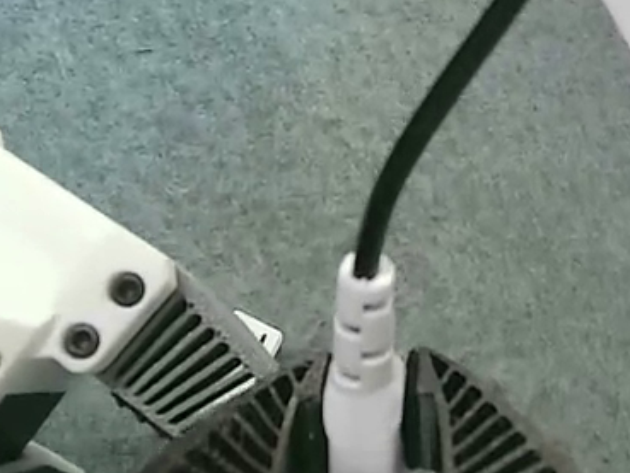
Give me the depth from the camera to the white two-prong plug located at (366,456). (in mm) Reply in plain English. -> From the lens, the white two-prong plug located at (366,456) is about 121 mm away.
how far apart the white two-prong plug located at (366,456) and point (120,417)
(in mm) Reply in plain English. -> Measured point to point, the white two-prong plug located at (366,456) and point (120,417) are 276 mm apart.
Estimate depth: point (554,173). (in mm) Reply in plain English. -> The distance between the camera and point (554,173) comes out to 525 mm.
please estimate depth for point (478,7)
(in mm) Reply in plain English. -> The distance between the lens and point (478,7) is 589 mm.
